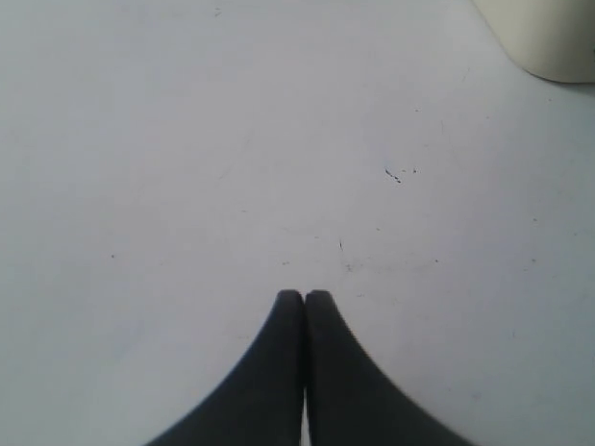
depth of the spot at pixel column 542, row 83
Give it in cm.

38.2 centimetres

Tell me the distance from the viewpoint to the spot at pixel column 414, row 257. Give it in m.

0.262 metres

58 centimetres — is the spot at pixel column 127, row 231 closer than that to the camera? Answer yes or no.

yes

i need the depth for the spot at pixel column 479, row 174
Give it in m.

0.310 metres

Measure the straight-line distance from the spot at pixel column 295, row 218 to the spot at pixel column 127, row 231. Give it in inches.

3.7 inches

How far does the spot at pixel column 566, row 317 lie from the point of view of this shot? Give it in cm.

24.4 centimetres

